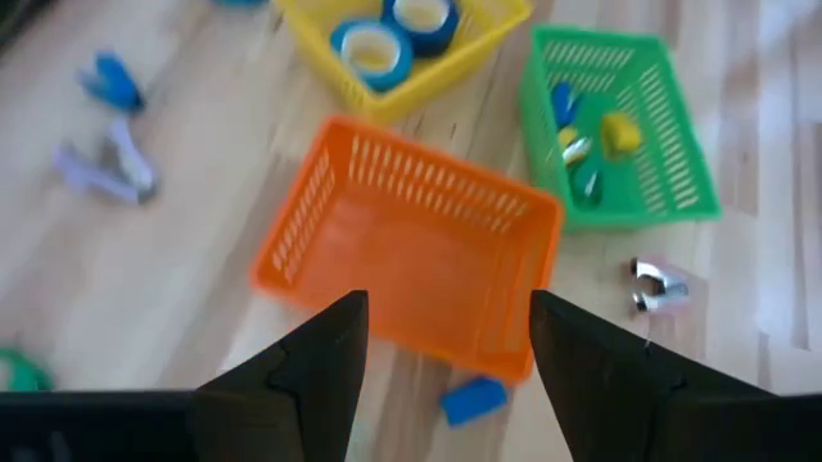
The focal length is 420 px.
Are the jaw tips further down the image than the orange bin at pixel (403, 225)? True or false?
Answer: True.
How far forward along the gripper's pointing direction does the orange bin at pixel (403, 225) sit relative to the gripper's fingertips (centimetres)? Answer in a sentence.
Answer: The forward distance from the fingertips along the tool axis to the orange bin at pixel (403, 225) is 17.6 centimetres.
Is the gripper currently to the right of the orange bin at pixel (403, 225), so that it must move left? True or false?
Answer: True.
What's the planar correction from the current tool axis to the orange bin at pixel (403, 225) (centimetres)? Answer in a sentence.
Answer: To center the orange bin at pixel (403, 225) on the tool axis, the gripper moves 1.8 centimetres left and 3.6 centimetres down.
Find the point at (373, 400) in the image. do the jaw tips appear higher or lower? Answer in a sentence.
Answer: The jaw tips are higher in the image.
